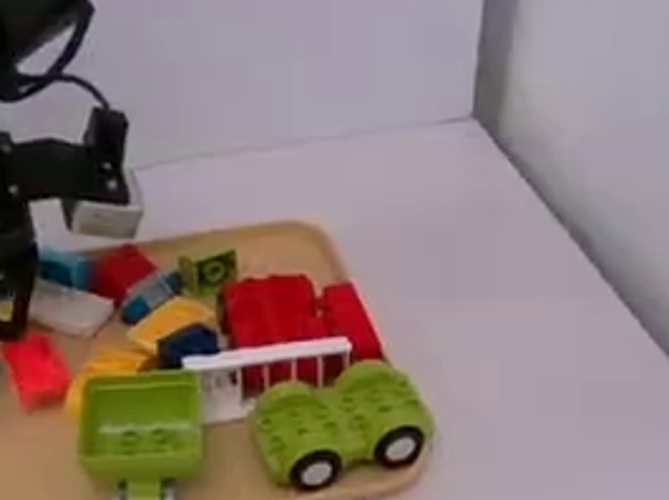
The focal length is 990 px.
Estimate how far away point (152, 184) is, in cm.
79.0
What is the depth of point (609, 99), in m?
0.679
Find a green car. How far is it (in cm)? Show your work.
Location: (310, 430)
Opposite edges: (260, 446), (420, 404)
Apparent span = sqrt((420 - 260)**2 + (446 - 404)**2) = 165 px
Real span ~ 9.1 cm
Distance = focal length * real span / apparent span = 990 * 9.1 / 165 = 54.6 cm
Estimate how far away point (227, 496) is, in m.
0.538
